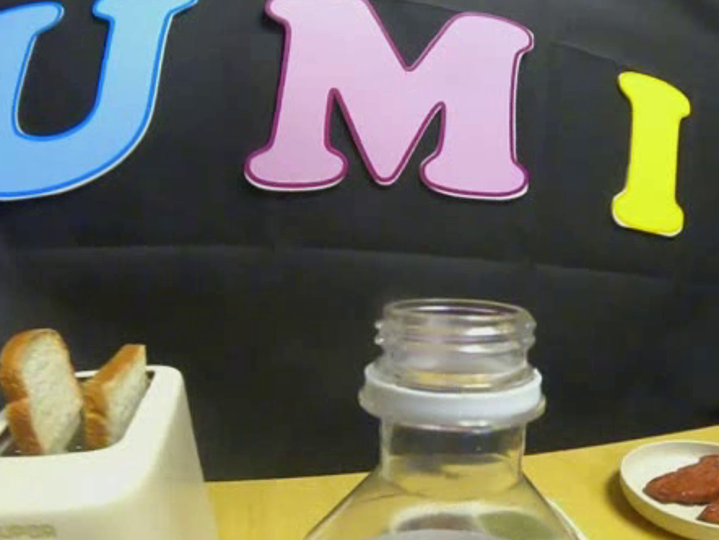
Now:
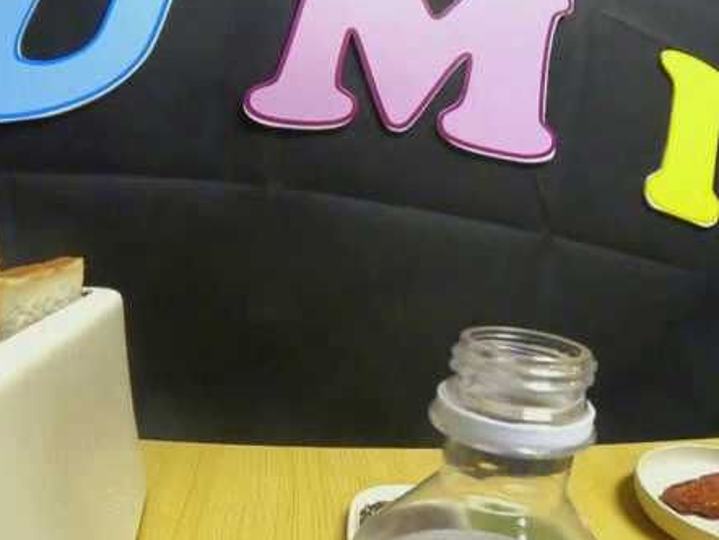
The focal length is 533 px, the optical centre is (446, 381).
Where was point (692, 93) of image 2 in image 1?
[650, 111]
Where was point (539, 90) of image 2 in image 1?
[509, 130]
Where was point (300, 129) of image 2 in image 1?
[298, 191]
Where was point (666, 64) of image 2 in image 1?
[623, 86]
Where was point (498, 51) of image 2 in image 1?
[469, 96]
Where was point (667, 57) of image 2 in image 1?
[625, 79]
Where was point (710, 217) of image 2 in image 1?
[674, 227]
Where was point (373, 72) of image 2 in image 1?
[357, 129]
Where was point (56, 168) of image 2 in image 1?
[75, 240]
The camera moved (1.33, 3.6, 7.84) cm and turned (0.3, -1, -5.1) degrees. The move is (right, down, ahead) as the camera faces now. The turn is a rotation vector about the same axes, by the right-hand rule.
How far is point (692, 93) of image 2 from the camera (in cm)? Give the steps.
Match in image 1: (650, 111)
Lens distortion: too large to triangulate
Depth: about 62.3 cm
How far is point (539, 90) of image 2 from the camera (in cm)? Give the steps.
Match in image 1: (509, 130)
Lens distortion: too large to triangulate
Depth: about 53.3 cm
